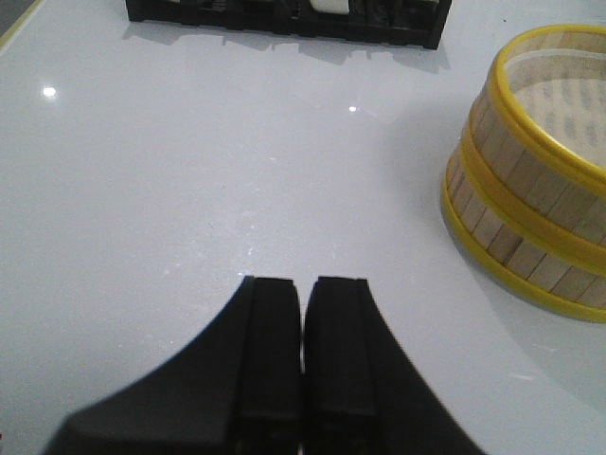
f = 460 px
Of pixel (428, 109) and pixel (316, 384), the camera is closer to pixel (316, 384).
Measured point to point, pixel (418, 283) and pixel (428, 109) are 24 centimeters apart.
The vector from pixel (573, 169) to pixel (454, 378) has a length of 16 centimeters.
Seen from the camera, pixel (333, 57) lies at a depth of 59 centimeters.
